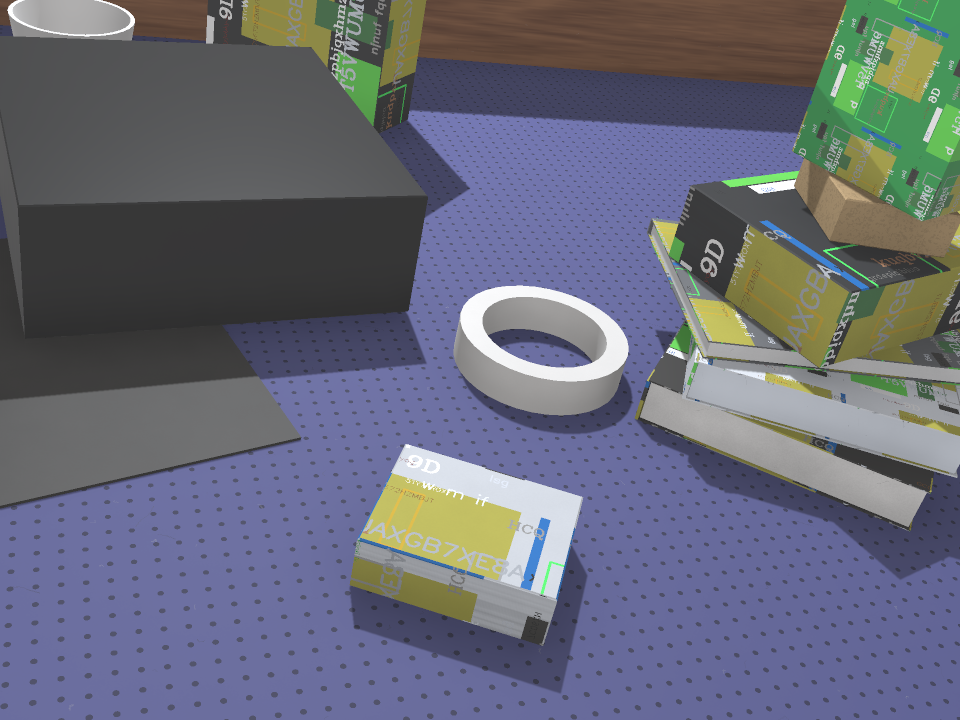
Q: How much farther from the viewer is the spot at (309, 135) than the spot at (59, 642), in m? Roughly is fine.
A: 0.25 metres.
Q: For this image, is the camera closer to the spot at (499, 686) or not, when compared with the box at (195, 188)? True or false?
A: True.
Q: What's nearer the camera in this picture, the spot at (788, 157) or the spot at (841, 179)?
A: The spot at (841, 179).
